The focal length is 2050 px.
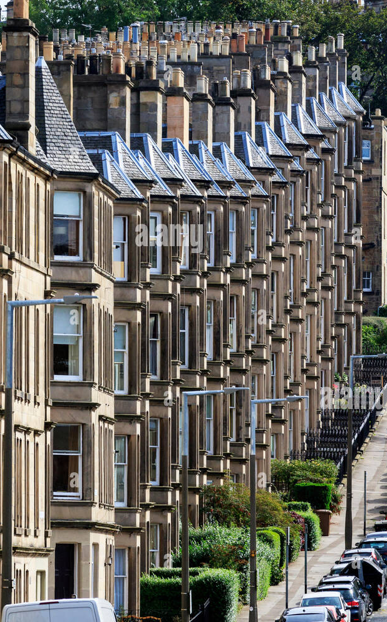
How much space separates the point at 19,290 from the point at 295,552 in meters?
29.1

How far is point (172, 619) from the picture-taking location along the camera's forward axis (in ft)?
200

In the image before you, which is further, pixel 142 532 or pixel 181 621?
pixel 142 532

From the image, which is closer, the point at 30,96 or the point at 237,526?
the point at 30,96

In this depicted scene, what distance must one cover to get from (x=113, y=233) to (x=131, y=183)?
8.25 feet

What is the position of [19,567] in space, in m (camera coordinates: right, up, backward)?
(-4.11, -6.05, -48.44)

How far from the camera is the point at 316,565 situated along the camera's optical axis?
73.3 metres

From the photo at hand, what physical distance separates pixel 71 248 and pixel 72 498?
22.7 feet

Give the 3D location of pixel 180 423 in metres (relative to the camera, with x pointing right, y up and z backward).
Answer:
(-0.44, -3.89, -70.98)

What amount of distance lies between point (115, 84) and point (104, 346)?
1161 cm

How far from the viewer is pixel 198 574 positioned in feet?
203

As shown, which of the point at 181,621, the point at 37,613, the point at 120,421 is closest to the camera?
the point at 37,613

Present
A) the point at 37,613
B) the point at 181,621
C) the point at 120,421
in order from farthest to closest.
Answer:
the point at 120,421, the point at 181,621, the point at 37,613

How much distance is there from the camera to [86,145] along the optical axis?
213 feet

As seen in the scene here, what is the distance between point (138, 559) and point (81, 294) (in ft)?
31.4

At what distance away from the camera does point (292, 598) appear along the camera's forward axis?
65.9 meters

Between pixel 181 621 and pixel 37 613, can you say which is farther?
pixel 181 621

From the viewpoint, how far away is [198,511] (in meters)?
73.9

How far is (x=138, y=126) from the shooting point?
71.0m

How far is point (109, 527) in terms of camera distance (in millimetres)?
57343

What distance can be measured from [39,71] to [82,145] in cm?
290

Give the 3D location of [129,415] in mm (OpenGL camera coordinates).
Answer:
(-1940, -3191, -62661)

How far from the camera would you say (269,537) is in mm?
70600
